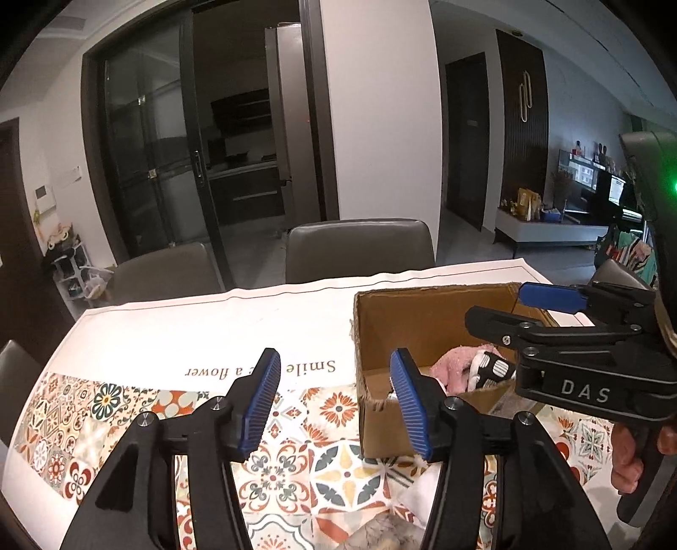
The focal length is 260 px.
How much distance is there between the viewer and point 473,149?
2341 mm

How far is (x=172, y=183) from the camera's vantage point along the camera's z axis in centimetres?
123.3

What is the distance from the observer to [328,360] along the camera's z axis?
40.5cm

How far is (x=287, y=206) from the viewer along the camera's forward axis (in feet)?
5.10

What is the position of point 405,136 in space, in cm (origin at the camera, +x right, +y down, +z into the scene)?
(35.4, -76.2, 112.3)

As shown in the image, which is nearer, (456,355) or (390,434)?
(390,434)

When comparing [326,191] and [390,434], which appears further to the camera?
[326,191]

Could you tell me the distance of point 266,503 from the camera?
21.6 cm

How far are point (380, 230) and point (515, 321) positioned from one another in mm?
529

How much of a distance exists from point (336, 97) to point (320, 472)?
134.7 cm

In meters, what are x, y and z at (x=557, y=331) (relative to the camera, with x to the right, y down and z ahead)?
(0.096, 0.019, 0.081)

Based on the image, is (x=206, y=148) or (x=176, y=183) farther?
(x=206, y=148)

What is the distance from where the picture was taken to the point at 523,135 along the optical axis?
1.68 m

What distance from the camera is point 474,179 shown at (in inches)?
97.76

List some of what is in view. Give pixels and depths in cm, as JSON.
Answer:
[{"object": "low cabinet", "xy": [550, 228], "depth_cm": 180.6}, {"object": "box", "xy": [423, 313], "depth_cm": 30.6}]

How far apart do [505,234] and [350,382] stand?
242.3 centimetres

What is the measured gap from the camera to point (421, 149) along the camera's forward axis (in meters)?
1.16

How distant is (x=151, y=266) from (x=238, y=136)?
9.915 feet
